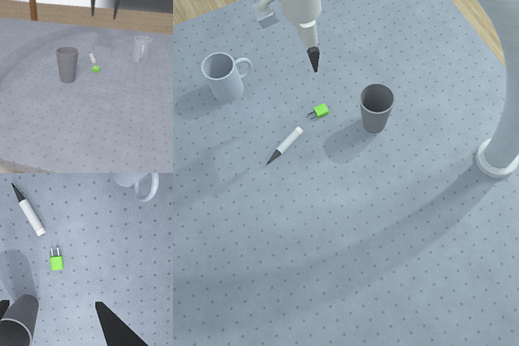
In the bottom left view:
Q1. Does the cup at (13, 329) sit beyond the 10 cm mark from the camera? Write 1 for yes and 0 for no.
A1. 1

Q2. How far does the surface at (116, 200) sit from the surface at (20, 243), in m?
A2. The surface at (20, 243) and the surface at (116, 200) sit about 0.217 m from each other.

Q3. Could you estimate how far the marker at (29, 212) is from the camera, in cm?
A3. From where the picture was taken, the marker at (29, 212) is about 26.6 cm away.

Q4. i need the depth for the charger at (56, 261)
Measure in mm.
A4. The charger at (56, 261) is at a depth of 293 mm.

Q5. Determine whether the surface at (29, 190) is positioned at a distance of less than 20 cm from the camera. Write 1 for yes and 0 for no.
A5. 0

